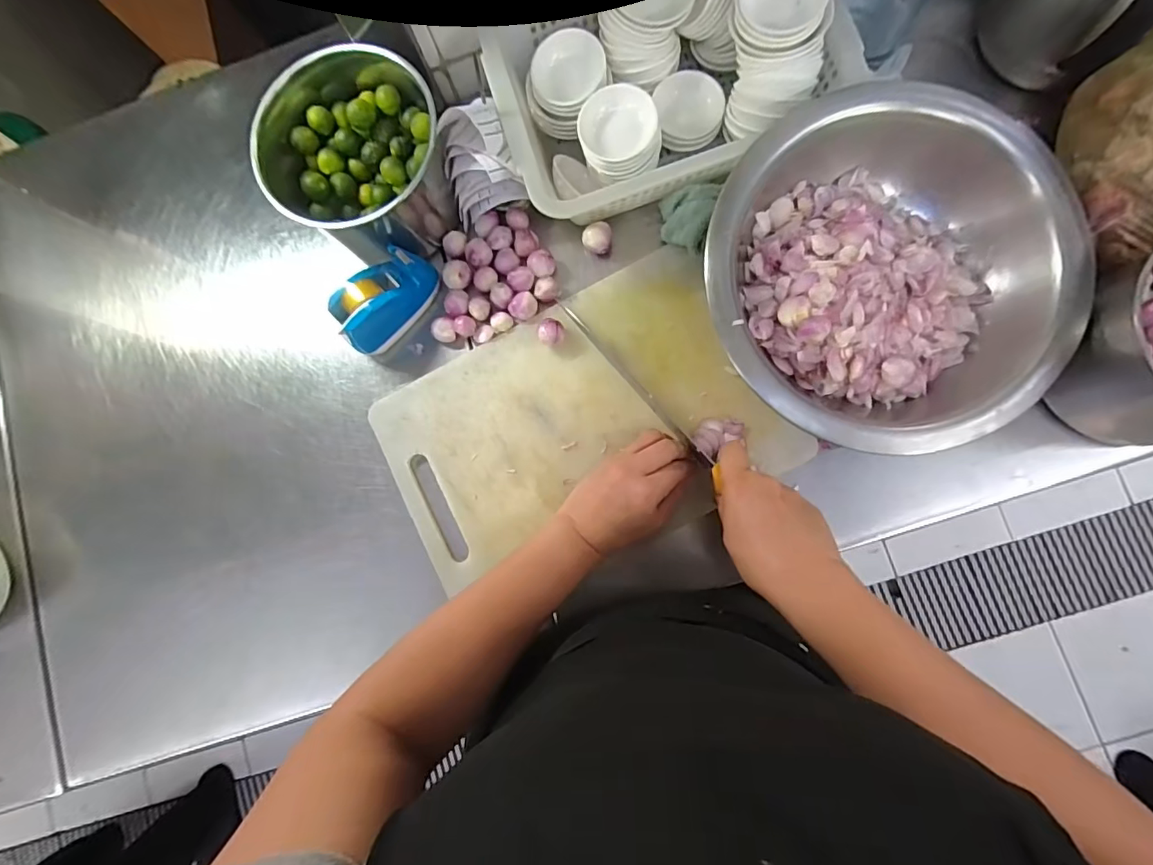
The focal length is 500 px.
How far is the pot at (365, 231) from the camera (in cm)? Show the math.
Edges: (366, 43), (366, 264)
Actual size ≈ 21.9 cm
Apparent size = 264 - 43 = 221 px
Distance = focal length × actual size / apparent size = 500 × 21.9 / 221 = 49.5 cm
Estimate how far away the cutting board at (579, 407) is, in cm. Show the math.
Edges: (410, 517), (729, 358)
Actual size ≈ 36.2 cm
Apparent size = √((729 - 410)² + (517 - 358)²) = 356 px
Distance = focal length × actual size / apparent size = 500 × 36.2 / 356 = 50.8 cm
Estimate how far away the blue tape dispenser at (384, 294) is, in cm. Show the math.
Edges: (344, 339), (428, 261)
Actual size ≈ 11.7 cm
Apparent size = √((428 - 344)² + (339 - 261)²) = 115 px
Distance = focal length × actual size / apparent size = 500 × 11.7 / 115 = 50.9 cm
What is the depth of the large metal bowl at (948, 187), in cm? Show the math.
Edges: (703, 267), (1095, 267)
Actual size ≈ 35.8 cm
Apparent size = 1095 - 703 = 392 px
Distance = focal length × actual size / apparent size = 500 × 35.8 / 392 = 45.7 cm
